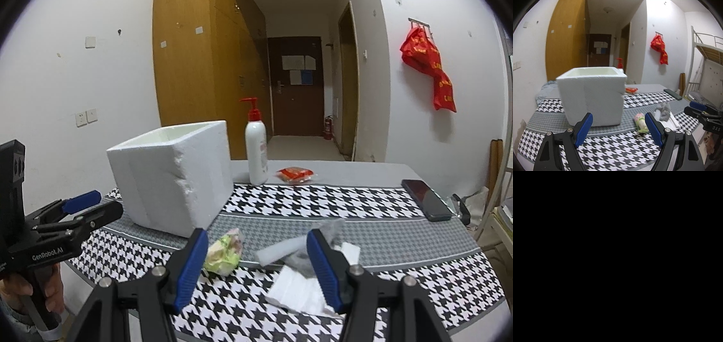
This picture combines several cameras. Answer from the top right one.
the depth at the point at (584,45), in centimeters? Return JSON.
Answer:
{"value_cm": 220.1}
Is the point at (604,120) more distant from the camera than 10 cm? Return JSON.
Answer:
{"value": true}
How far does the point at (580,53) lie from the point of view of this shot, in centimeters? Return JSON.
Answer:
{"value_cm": 176.0}
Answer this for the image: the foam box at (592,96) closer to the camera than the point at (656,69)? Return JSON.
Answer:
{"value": true}
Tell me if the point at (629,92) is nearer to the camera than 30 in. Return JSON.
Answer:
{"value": true}
